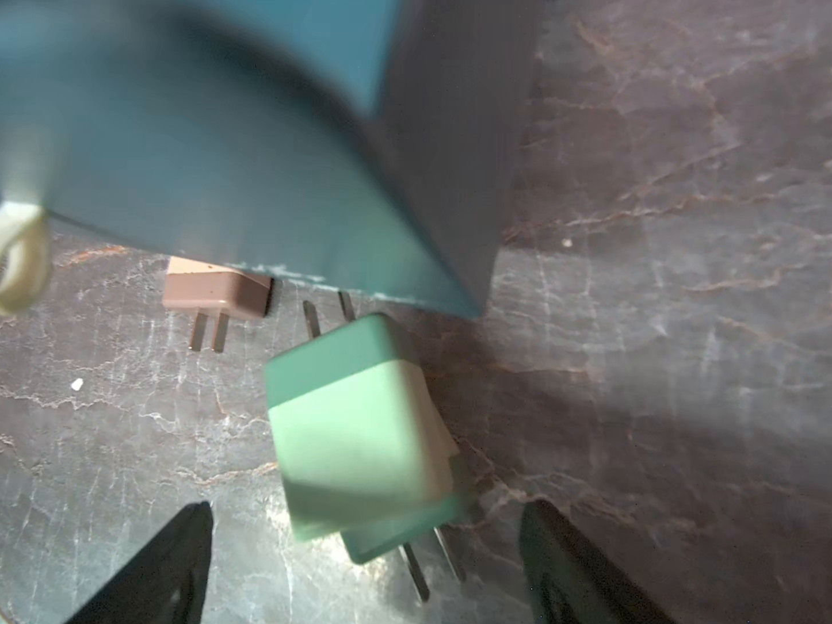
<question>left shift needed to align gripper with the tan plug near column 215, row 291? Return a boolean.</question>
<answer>True</answer>
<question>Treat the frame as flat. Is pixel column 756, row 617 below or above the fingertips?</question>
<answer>Below.</answer>
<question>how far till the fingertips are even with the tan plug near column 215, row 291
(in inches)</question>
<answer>3.2 in.</answer>
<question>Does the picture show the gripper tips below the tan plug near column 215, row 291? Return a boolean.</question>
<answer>True.</answer>
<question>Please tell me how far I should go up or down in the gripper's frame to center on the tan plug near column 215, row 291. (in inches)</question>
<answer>Up 0.9 in.</answer>
